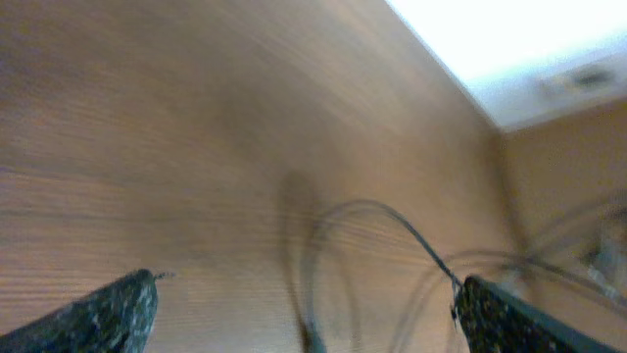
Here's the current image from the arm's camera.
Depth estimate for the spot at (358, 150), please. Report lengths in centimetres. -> ~32.1 centimetres.
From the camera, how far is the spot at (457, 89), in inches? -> ~25.8 inches.
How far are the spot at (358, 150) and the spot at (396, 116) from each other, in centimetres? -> ~11.6 centimetres.
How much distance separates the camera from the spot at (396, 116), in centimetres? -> ~40.6 centimetres.
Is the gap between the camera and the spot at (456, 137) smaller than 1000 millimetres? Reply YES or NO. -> YES.
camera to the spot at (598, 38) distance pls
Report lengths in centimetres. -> ~62.0 centimetres.
